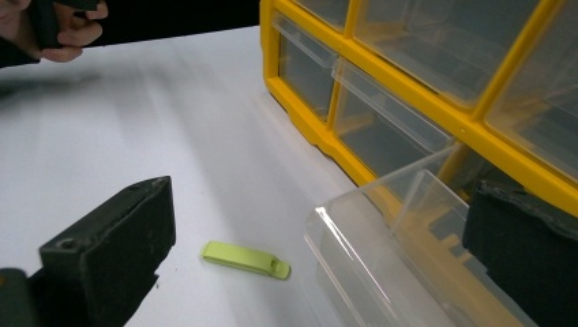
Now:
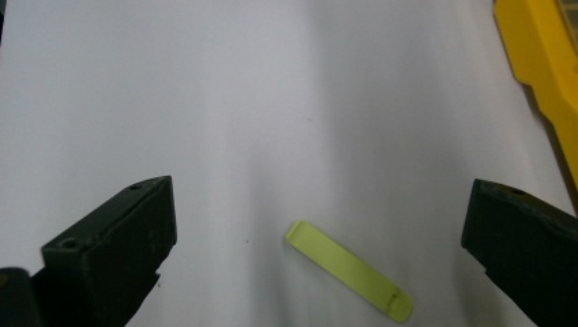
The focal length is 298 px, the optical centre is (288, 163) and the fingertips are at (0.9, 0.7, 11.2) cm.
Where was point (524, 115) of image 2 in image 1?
[321, 159]
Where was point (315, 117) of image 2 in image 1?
[205, 190]
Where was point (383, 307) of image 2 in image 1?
[269, 268]
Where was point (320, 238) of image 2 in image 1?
[221, 244]
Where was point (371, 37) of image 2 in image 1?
[227, 143]
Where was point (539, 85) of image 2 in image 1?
[318, 142]
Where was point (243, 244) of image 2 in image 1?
[174, 271]
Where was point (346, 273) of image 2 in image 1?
[242, 257]
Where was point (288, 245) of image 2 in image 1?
[203, 260]
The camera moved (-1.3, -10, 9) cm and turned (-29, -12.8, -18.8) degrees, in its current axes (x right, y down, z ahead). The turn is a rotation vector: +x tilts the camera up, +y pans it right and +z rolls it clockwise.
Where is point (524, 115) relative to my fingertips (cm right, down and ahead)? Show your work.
In image 1: (321, 159)
Lens distortion: small
With the camera's turn undone = (321, 159) rotated by (29, 12.8, 18.8) degrees = (429, 17)
Disparity in y = 17 − 115 = -98 px
Pixels from centre = 17 − 163 = -146 px
Depth = (focal length × move down − pixels from centre × move ahead) ÷ disparity = (298 × (-10) − (-146) × 9) ÷ (-98) = (-2980 − (-1314)) ÷ (-98) = -1666 ÷ (-98) = 17.0 cm
Right of the camera ≈ 13.6 cm
Down from the camera ≈ -2.8 cm
From the fingertips = (right, down, depth) − fingertips = (13.6, -2.8, 17.0) − (0.9, 0.7, 11.2) = (12.7, -3.5, 5.8) cm
Between the fingers? no
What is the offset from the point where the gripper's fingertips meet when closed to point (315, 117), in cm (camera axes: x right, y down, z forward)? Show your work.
In image 1: (205, 190)
Lens distortion: small
With the camera's turn undone = (205, 190) rotated by (29, 12.8, 18.8) degrees = (291, 15)
Disparity in y = 15 − 117 = -102 px
Pixels from centre = 15 − 163 = -148 px
Depth = (focal length × move down − pixels from centre × move ahead) ÷ disparity = (298 × (-10) − (-148) × 9) ÷ (-102) = (-2980 − (-1332)) ÷ (-102) = -1648 ÷ (-102) = 16.2 cm
Right of the camera = (x − centre x) × depth ÷ focal length = (315 − 288) × 16.2 ÷ 298 = 1.5 cm
Down from the camera = (y − centre y) × depth ÷ focal length = (117 − 163) × 16.2 ÷ 298 = -2.5 cm
From the fingertips = (right, down, depth) − fingertips = (1.5, -2.5, 16.2) − (0.9, 0.7, 11.2) = (0.6, -3.2, 5.0) cm
Between the fingers? no
